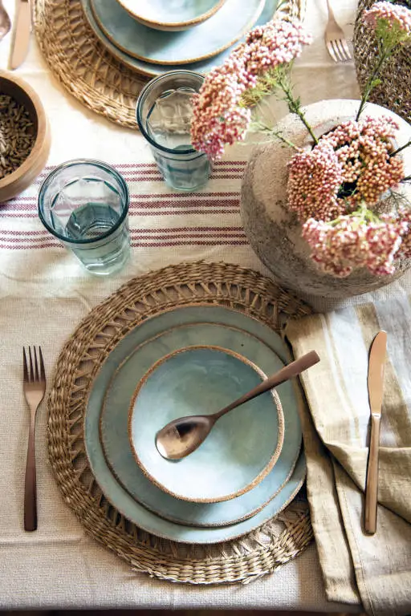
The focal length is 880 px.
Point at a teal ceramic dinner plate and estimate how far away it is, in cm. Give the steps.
Location: (99, 454)
Edge pixels: (174, 310), (185, 542)
Apparent span = √((185 − 174)² + (542 − 310)²) = 232 px
True span ≈ 25.9 cm
Depth = focal length × true span ÷ apparent span = 880 × 25.9 ÷ 232 = 98.2 cm
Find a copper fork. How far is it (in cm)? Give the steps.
Location: (34, 403)
Edge pixels: (29, 529), (34, 346)
Apparent span = √((34 − 29)² + (529 − 346)²) = 183 px
True span ≈ 21.4 cm
Depth = focal length × true span ÷ apparent span = 880 × 21.4 ÷ 183 = 102.9 cm
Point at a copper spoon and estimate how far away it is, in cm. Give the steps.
Location: (202, 424)
Edge pixels: (159, 450), (316, 354)
Apparent span = √((316 − 159)² + (450 − 354)²) = 184 px
True span ≈ 20.1 cm
Depth = focal length × true span ÷ apparent span = 880 × 20.1 ÷ 184 = 96.1 cm
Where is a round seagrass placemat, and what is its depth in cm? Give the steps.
Location: (74, 408)
Edge pixels: (148, 273), (180, 581)
Apparent span = √((180 − 148)² + (581 − 273)²) = 310 px
True span ≈ 35.5 cm
Depth = focal length × true span ÷ apparent span = 880 × 35.5 ÷ 310 = 100.8 cm
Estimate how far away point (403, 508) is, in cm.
93.6
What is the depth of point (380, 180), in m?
0.79
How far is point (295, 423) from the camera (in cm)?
97.8
